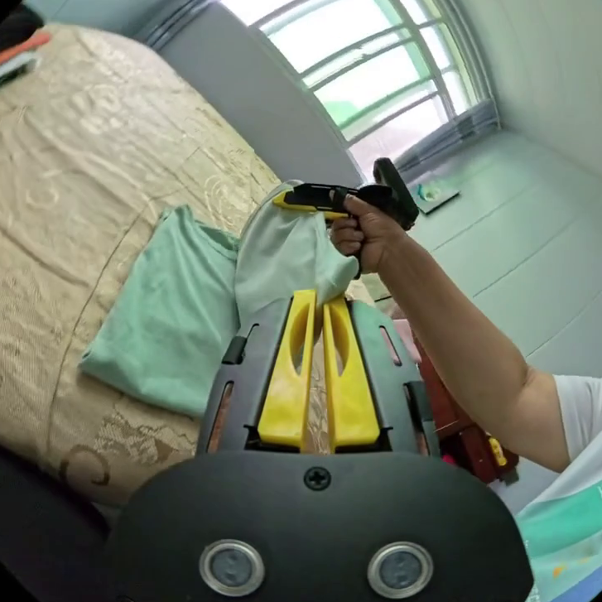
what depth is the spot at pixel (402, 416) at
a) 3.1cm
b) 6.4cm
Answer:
b
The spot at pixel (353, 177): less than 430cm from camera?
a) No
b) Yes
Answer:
b
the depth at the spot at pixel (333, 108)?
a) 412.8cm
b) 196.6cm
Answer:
b
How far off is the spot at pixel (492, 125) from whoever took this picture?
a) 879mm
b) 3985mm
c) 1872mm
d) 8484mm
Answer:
c
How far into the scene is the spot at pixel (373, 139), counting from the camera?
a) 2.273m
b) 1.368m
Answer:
a
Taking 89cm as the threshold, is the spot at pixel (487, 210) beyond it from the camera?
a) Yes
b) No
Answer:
a
